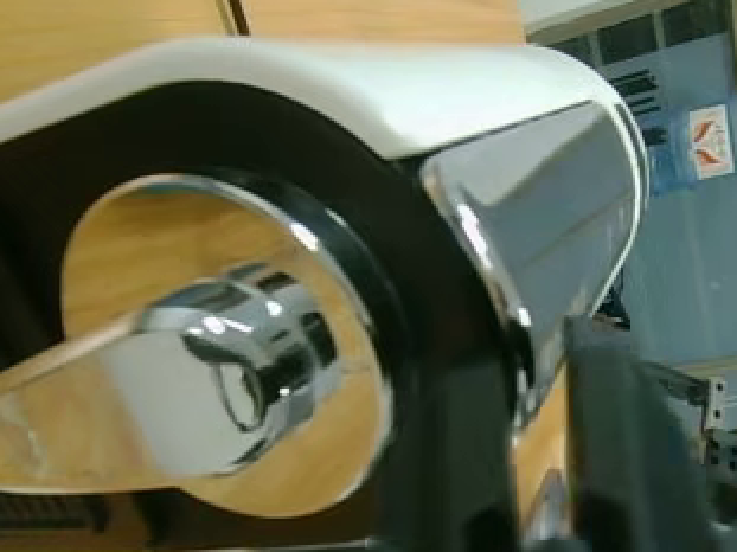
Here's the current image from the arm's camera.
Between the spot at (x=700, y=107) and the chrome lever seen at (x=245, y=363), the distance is 2.334 meters.
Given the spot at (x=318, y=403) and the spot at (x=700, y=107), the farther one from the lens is the spot at (x=700, y=107).
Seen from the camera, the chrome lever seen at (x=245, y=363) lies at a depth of 0.110 meters.
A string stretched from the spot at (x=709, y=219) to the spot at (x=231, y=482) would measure 2.353 meters.
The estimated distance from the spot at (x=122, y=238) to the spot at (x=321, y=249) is 0.036 meters.
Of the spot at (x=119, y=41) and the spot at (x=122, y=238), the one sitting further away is the spot at (x=119, y=41).
